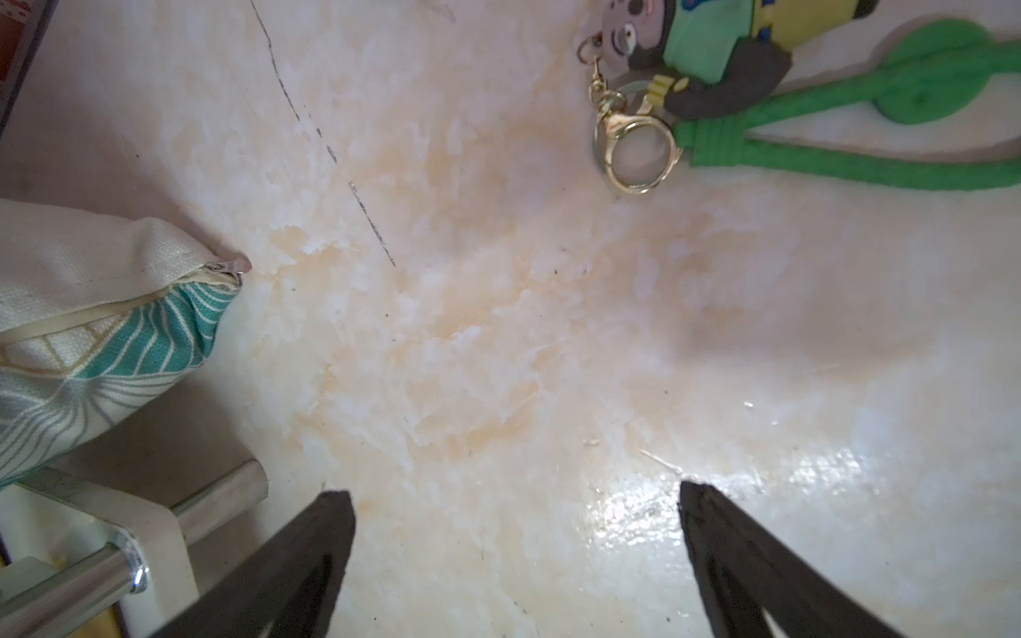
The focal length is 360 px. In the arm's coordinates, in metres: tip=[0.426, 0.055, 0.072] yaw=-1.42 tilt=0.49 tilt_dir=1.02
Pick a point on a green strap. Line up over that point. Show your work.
Green strap: pixel (719, 143)
Spot straight below the gripper: (570, 421)
Offset right in the picture ≈ 0.046 m
Offset up in the picture ≈ 0.096 m
Picture right, in the arm's axes = (cos(yaw), sin(yaw)) = (cos(-1.42), sin(-1.42)) = (0.150, -0.989)
Picture up, in the arm's axes = (-sin(yaw), cos(yaw)) = (0.989, 0.150)
Move = offset right * picture right + offset up * picture up = 0.046 * (0.150, -0.989) + 0.096 * (0.989, 0.150) = (0.102, -0.031) m
Goal = tip + move = (0.426, 0.055) + (0.102, -0.031) = (0.528, 0.024) m
Distance to move = sqrt(0.102^2 + (-0.031)^2) = 0.107 m
Lined up to begin with (within 0.02 m)? 0.107 >= 0.02, so no
